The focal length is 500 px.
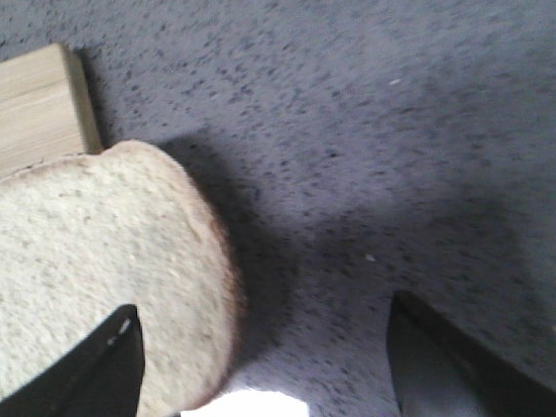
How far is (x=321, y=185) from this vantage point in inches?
8.08

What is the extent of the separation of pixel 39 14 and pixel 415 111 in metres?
0.181

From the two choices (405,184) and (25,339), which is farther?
(405,184)

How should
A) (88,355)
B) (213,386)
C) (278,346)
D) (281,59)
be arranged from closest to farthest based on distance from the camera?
(88,355) → (213,386) → (278,346) → (281,59)

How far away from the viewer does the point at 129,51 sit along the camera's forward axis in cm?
22.5

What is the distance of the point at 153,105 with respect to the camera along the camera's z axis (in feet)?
0.718

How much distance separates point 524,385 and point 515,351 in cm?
12.2

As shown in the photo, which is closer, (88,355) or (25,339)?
(88,355)

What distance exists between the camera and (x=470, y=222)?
7.68 inches

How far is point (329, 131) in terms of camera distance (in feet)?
0.684

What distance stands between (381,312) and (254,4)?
14.4 cm

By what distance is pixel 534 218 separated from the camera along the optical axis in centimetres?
19.3

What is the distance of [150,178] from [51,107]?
0.212 ft

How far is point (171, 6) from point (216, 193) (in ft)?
0.300

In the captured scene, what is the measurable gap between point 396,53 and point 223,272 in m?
0.118

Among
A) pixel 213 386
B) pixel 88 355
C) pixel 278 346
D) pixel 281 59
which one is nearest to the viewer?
pixel 88 355

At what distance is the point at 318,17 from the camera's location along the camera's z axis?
218mm

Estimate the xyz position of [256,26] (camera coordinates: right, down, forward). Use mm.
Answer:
(-9, -81, 221)

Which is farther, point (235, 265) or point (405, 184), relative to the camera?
point (405, 184)

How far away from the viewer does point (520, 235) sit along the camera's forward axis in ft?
0.631

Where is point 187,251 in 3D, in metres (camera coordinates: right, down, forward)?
(-0.032, 0.015, 0.174)

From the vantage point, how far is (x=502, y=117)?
20.1 centimetres

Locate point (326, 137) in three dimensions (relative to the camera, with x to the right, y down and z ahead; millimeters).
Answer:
(20, -30, 208)
